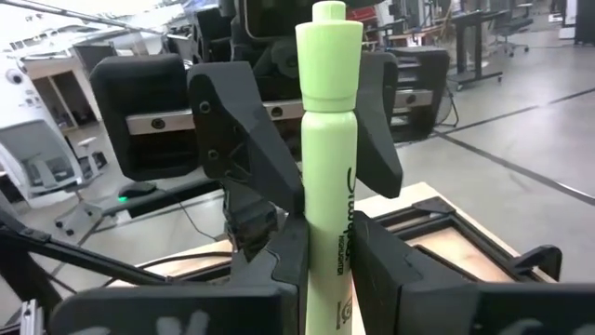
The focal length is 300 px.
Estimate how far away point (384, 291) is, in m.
0.067
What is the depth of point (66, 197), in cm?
305.9
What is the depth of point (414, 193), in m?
0.697
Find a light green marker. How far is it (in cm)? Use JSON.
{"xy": [329, 36], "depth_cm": 7.4}
